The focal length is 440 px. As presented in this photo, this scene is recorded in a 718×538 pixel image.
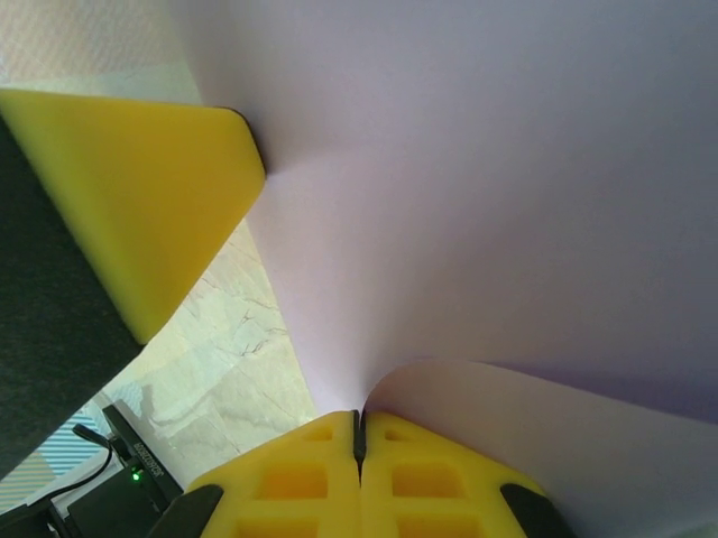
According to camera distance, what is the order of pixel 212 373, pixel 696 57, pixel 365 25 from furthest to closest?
1. pixel 212 373
2. pixel 365 25
3. pixel 696 57

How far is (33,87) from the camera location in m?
0.17

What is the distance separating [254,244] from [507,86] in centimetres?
6.8

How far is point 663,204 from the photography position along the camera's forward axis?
0.140 feet

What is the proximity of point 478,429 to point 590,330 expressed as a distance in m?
0.03

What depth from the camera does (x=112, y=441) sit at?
0.41 m

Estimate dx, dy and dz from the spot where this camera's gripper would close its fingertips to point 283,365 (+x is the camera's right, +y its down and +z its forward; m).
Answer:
(-0.020, -0.010, 0.025)

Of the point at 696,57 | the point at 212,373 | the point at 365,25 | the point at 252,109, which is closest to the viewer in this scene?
the point at 696,57

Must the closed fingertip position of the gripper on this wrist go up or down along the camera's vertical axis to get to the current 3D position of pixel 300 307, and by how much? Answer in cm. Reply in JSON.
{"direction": "up", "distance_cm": 2.7}

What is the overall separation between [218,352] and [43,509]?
1.019 feet

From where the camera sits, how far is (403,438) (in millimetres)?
78

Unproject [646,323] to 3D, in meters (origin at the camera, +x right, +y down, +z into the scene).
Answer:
(0.032, 0.006, 0.048)

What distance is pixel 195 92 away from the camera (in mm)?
92

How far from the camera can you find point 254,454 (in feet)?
0.24

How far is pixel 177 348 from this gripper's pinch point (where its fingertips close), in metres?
0.12

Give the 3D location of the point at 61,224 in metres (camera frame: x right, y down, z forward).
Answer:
(-0.035, -0.005, 0.052)

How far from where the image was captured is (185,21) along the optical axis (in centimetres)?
8.4

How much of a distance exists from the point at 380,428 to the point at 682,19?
0.234ft

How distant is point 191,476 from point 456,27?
0.31 meters

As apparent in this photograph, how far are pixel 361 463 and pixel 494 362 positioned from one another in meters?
0.03

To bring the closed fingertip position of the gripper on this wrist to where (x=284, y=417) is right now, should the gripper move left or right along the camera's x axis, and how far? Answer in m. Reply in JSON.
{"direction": "left", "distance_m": 0.022}

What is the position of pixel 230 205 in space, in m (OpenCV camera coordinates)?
(-0.021, -0.011, 0.074)

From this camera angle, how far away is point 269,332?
11.5cm

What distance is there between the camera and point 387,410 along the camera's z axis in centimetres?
9.0

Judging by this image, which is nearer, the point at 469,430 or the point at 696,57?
the point at 696,57

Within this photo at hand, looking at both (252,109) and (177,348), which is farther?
(177,348)

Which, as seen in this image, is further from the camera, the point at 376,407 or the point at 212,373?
the point at 212,373
